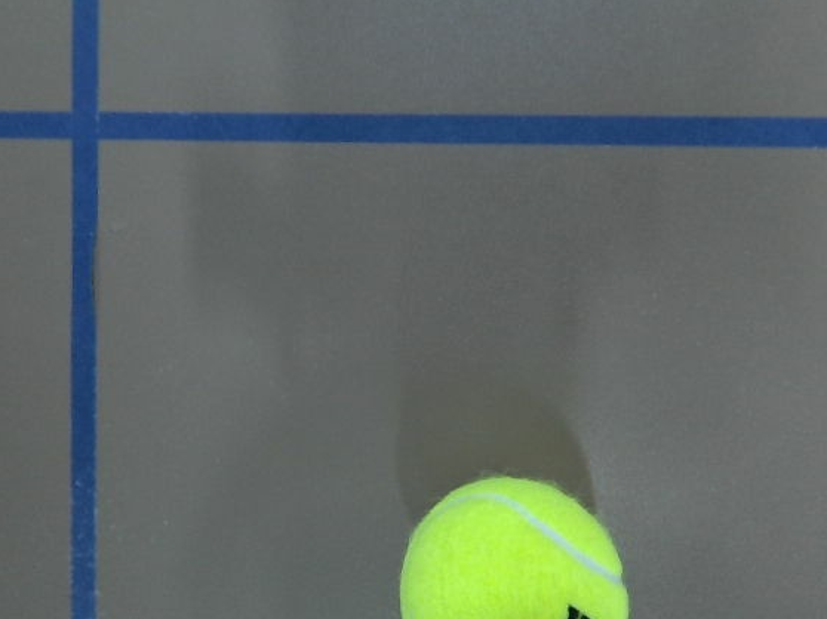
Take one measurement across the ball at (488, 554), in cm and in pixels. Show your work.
Real size ≈ 5.8 cm
Opposite edges: (406, 554), (617, 554)
Apparent size = 617 - 406 = 211 px
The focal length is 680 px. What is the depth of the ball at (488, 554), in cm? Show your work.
Depth = focal length × real size / apparent size = 680 × 5.8 / 211 = 18.7 cm
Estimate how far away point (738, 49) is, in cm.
21.6
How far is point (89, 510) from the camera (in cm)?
24.3
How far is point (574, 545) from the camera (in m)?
0.179
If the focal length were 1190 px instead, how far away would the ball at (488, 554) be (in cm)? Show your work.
Depth = focal length × real size / apparent size = 1190 × 5.8 / 211 = 32.7 cm
